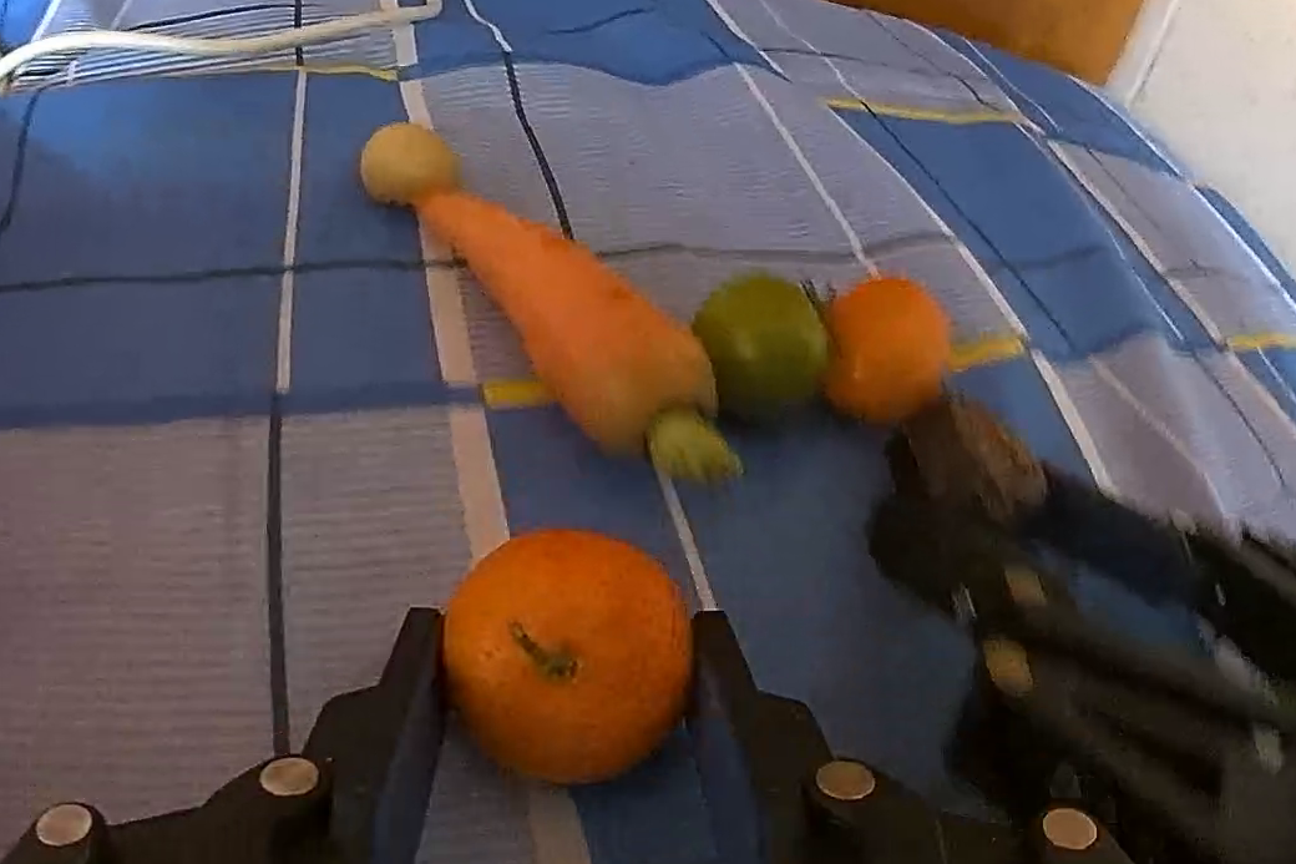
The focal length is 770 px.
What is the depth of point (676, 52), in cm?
28.5
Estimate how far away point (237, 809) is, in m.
0.069
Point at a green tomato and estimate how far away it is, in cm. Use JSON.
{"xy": [759, 329], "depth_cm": 15.6}
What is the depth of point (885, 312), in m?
0.167
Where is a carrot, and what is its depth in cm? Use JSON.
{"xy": [628, 374], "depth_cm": 14.4}
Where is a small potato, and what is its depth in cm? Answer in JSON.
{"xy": [406, 160], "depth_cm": 19.4}
